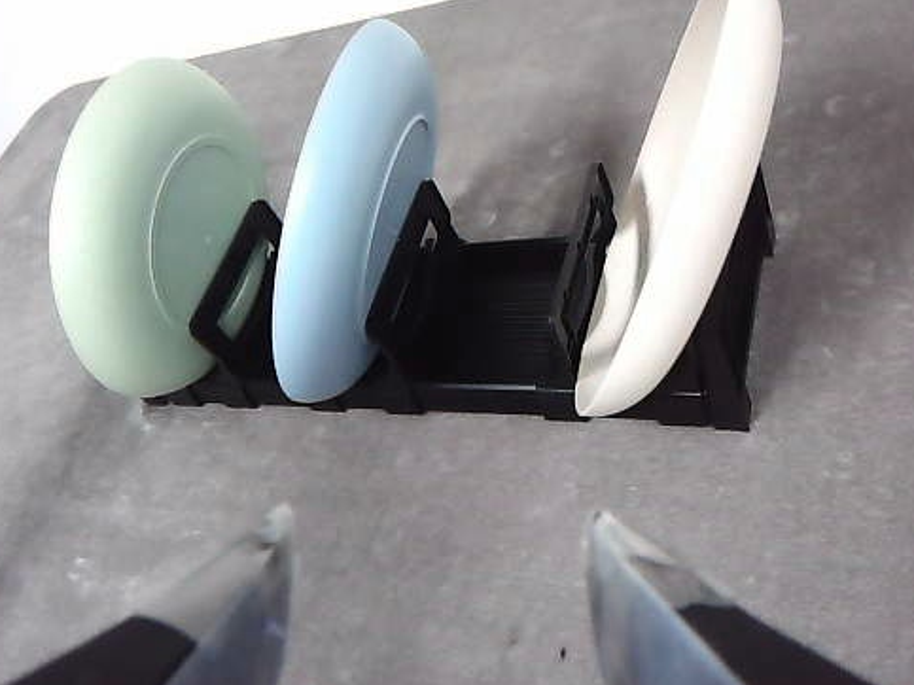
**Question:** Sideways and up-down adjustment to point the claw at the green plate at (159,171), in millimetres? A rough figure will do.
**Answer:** The move is 149 mm left and 8 mm up.

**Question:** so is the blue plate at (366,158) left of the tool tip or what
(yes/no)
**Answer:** yes

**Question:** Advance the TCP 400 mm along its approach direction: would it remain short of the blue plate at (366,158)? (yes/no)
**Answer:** no

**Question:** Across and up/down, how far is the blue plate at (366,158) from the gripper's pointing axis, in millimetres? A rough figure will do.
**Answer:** The alignment correction needed for the blue plate at (366,158) in gripper coordinates is 32 mm left and 26 mm up.

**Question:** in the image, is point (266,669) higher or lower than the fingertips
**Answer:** In the image, point (266,669) appears lower than the fingertips.

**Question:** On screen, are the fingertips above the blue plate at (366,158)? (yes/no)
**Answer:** No.

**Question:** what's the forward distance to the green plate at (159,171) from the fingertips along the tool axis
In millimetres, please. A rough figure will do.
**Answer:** Estimated 347 mm.

